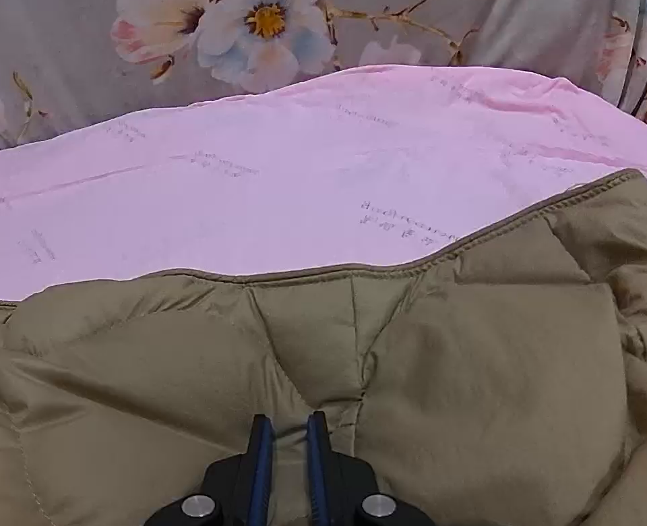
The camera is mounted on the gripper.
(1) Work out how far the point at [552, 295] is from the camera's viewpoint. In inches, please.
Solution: The depth is 4.7 inches.
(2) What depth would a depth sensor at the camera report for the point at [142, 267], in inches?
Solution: The point at [142, 267] sits about 11.1 inches away.
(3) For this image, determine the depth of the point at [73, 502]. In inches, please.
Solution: Maybe 2.9 inches.
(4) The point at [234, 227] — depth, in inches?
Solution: About 12.6 inches.
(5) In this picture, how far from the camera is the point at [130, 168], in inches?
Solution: That's 18.0 inches.
